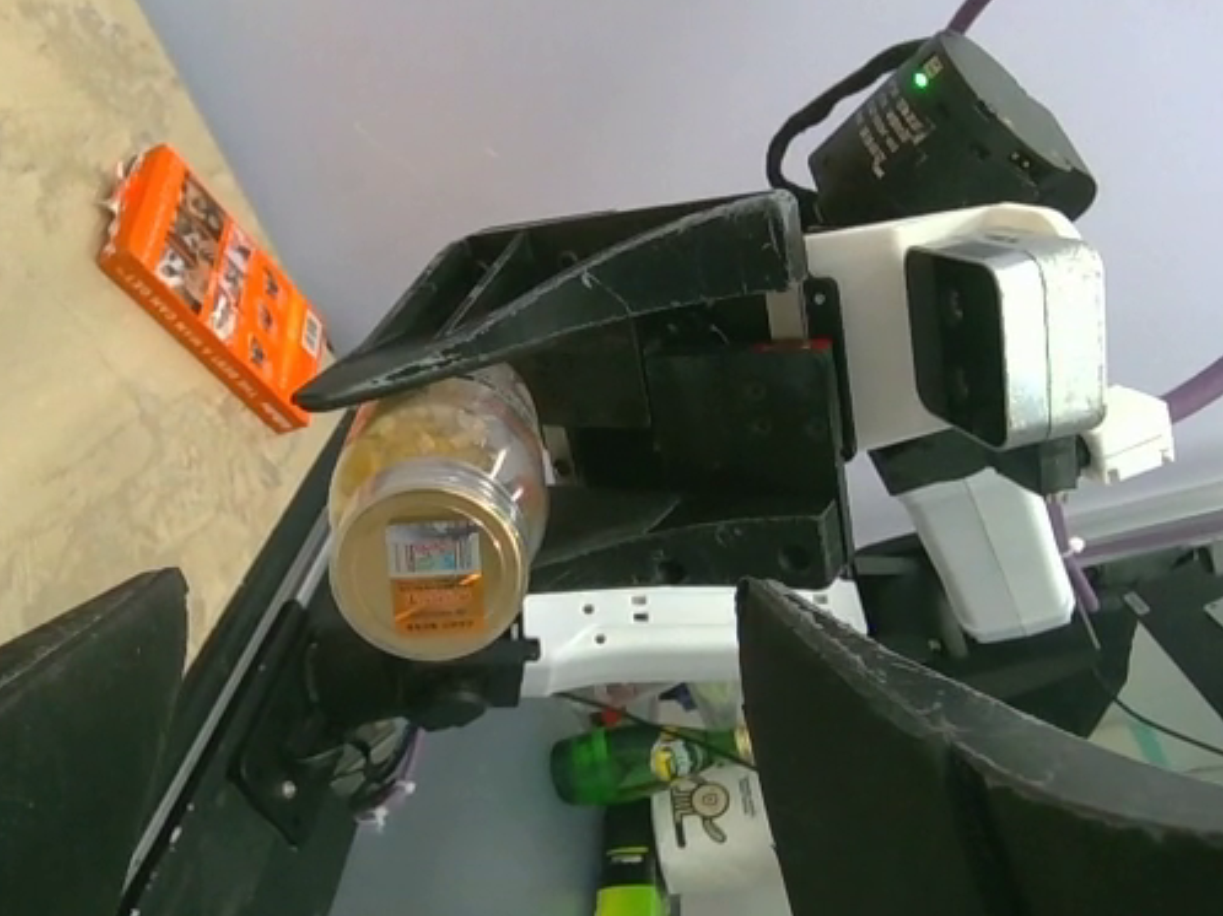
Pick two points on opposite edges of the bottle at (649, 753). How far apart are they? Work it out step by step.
Physical size ≈ 5.8 cm
Endpoints: (645, 726), (656, 792)
Size in the image = √((656 - 645)² + (792 - 726)²) = 67 px
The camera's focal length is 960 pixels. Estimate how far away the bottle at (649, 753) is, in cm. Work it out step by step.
Distance from the camera = focal length · physical size / size in the image = 960 · 5.8 / 67 = 83.1 cm
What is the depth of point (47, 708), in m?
0.10
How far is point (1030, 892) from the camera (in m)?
0.07
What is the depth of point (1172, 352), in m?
0.71
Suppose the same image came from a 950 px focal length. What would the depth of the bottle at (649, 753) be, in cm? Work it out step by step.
Distance from the camera = focal length · physical size / size in the image = 950 · 5.8 / 67 = 82.2 cm
